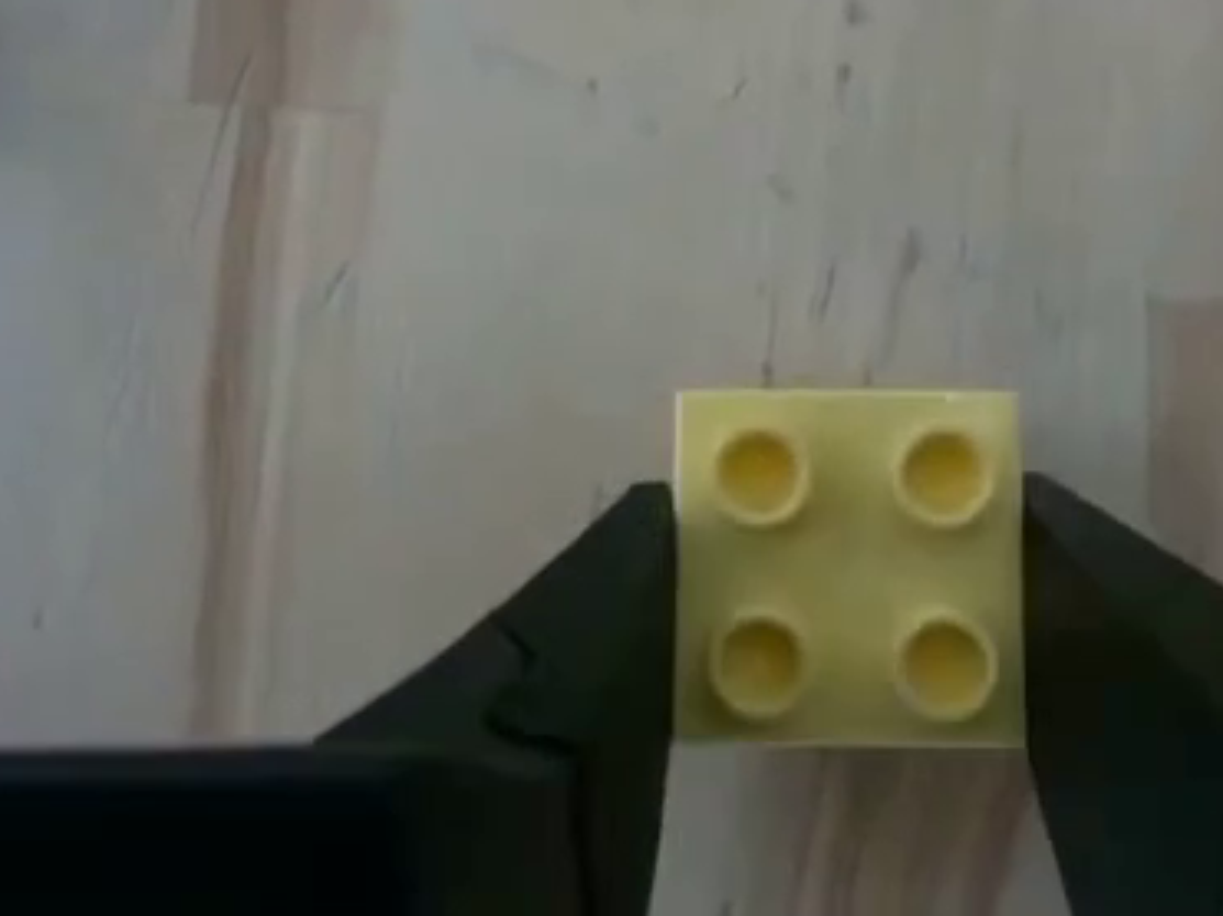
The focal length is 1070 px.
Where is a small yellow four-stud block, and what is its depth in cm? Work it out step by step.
Position in the image: (848, 568)
Opposite edges: (848, 390), (848, 746)
Apparent span = 746 - 390 = 356 px
True span ~ 3.2 cm
Depth = focal length * true span / apparent span = 1070 * 3.2 / 356 = 9.6 cm
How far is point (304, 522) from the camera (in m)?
0.115
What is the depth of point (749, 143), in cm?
12.1
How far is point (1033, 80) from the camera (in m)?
0.122
